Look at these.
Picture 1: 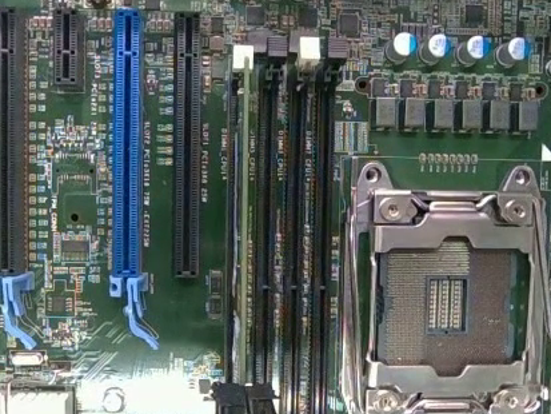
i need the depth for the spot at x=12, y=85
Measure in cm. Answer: Approx. 17.5 cm.
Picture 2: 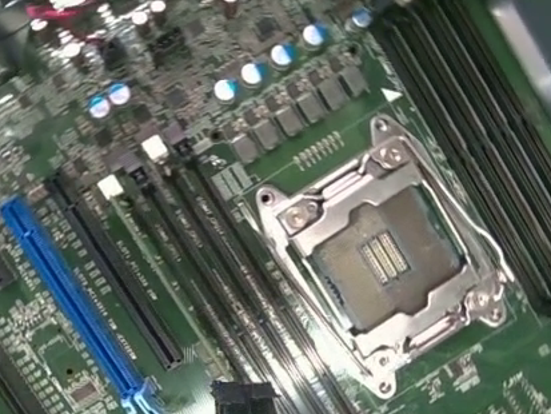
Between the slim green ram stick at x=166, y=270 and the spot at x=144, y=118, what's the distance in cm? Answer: Approx. 6.3 cm.
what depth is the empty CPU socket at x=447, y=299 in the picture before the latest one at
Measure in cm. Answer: Approx. 19.8 cm.
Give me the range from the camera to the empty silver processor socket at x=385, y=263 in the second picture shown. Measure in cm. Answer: Approx. 22.4 cm.
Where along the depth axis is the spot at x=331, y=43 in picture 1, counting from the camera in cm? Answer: Approx. 17.7 cm.
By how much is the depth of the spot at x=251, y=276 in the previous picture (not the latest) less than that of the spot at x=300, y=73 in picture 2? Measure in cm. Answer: 3.2 cm.
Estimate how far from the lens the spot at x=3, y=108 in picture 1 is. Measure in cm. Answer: Approx. 17.6 cm.
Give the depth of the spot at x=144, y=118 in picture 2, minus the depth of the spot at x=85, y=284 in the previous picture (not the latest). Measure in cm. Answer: 2.9 cm.
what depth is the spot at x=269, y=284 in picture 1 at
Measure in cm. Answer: Approx. 18.9 cm.
